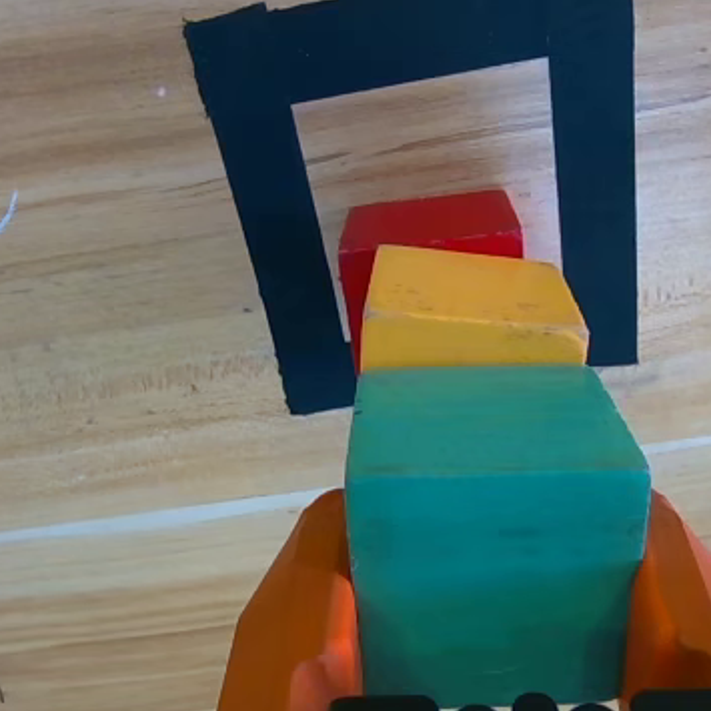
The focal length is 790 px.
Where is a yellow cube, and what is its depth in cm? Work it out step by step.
Location: (473, 313)
Edges: (366, 308), (576, 302)
Apparent span = sqrt((576 - 366)^2 + (308 - 302)^2) = 210 px
Actual span ≈ 3.9 cm
Distance = focal length * actual span / apparent span = 790 * 3.9 / 210 = 14.7 cm
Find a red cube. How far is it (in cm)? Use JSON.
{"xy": [431, 223], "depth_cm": 18.1}
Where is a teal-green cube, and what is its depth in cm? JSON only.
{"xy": [495, 545], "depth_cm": 11.1}
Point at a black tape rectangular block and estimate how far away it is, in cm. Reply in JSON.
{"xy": [595, 163], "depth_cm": 19.7}
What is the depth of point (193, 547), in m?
0.259
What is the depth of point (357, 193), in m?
0.200
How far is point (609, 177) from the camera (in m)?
0.198
